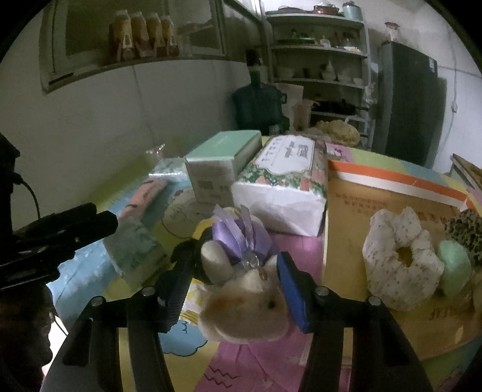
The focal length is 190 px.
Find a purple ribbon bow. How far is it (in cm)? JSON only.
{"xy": [241, 237], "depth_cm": 12.6}
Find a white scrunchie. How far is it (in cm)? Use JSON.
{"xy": [382, 264], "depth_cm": 10.8}
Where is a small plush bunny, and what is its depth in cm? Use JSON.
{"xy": [245, 308], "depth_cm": 9.4}
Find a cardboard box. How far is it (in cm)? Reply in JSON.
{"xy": [345, 236], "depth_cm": 16.3}
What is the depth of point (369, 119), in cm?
146.4
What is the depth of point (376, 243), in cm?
12.4
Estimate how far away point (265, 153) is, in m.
0.20
